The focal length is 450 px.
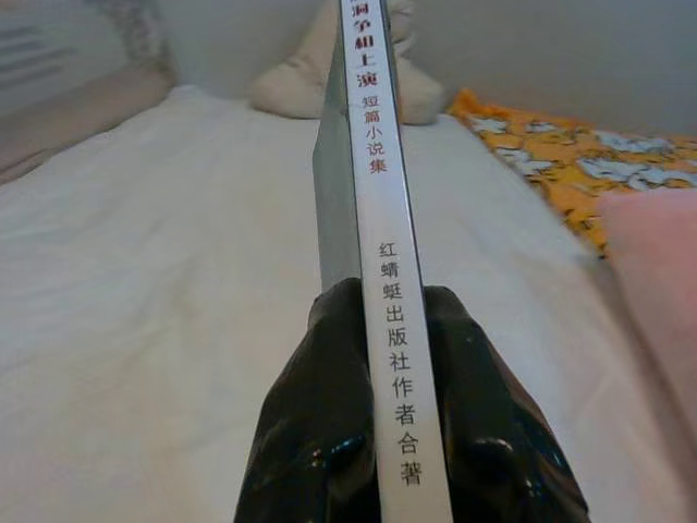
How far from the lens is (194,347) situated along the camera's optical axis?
0.36m

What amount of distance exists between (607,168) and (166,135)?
97.7cm

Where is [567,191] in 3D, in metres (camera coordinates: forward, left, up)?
(0.859, -0.419, 0.140)

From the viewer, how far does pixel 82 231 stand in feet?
1.64

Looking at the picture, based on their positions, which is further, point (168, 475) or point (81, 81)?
point (81, 81)

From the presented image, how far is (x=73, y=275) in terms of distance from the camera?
424 mm

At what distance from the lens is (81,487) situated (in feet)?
0.82

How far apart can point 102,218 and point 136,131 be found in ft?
1.25

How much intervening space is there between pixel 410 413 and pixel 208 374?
301mm

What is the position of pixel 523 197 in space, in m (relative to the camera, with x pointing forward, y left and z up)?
(0.803, -0.310, 0.118)

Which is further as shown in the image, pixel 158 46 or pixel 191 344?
pixel 158 46

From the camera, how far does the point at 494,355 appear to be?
2.65 inches

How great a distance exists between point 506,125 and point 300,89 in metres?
0.60

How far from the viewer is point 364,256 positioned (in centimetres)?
7.6

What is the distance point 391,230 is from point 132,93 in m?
1.08

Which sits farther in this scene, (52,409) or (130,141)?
(130,141)

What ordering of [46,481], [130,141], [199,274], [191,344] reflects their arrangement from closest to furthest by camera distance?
[46,481]
[191,344]
[199,274]
[130,141]

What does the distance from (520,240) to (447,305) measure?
60.7 centimetres

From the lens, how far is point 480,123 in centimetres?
122.5

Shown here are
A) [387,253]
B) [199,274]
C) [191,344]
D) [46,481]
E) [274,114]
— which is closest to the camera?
[387,253]

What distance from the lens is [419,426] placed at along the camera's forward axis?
0.06 m

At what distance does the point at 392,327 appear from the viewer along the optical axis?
0.229 ft

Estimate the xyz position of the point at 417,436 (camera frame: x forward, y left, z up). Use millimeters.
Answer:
(63, -9, -25)
